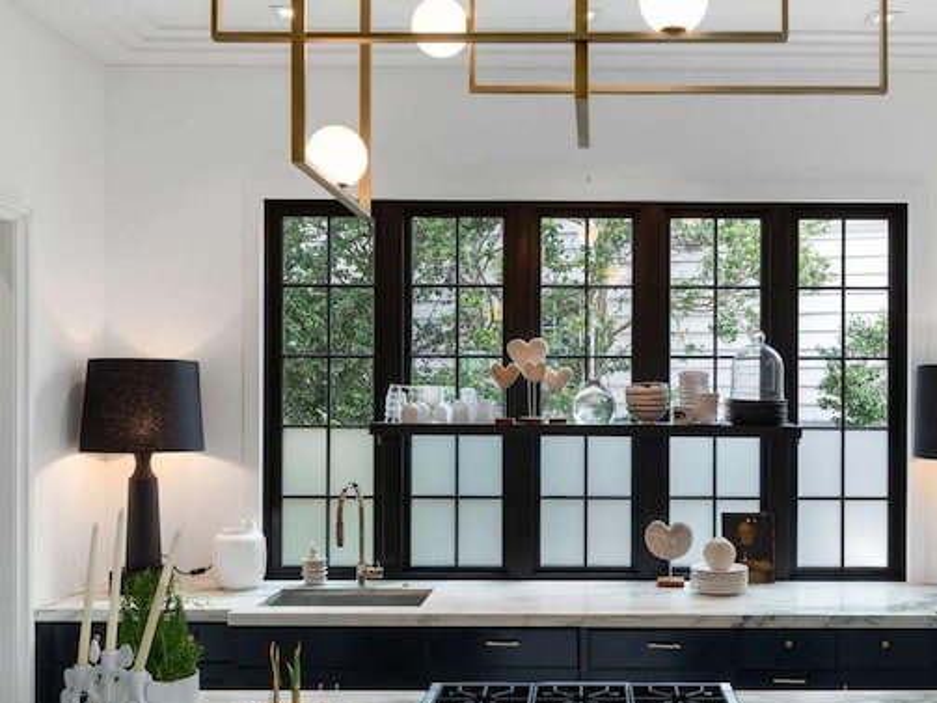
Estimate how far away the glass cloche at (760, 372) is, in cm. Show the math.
Edge pixels: (757, 331), (757, 425)
Physical size: about 33.6 cm
Size in pixels = 425 - 331 = 94 px
Focal length: about 1130 px
Depth = focal length * physical size / size in pixels = 1130 * 33.6 / 94 = 403.9 cm
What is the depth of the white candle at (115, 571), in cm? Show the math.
Edge pixels: (122, 507), (109, 651)
Physical size: about 23.6 cm
Size in pixels = sqrt((122 - 109)^2 + (651 - 507)^2) = 145 px
Depth = focal length * physical size / size in pixels = 1130 * 23.6 / 145 = 183.9 cm
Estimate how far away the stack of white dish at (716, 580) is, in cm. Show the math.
Edge pixels: (690, 580), (748, 579)
Physical size: about 20.5 cm
Size in pixels = sqrt((748 - 690)^2 + (580 - 579)^2) = 58 px
Depth = focal length * physical size / size in pixels = 1130 * 20.5 / 58 = 399.4 cm
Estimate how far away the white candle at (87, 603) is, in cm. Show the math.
Edge pixels: (97, 522), (81, 666)
Physical size: about 24.0 cm
Size in pixels = sqrt((97 - 81)^2 + (666 - 522)^2) = 145 px
Depth = focal length * physical size / size in pixels = 1130 * 24.0 / 145 = 187.0 cm
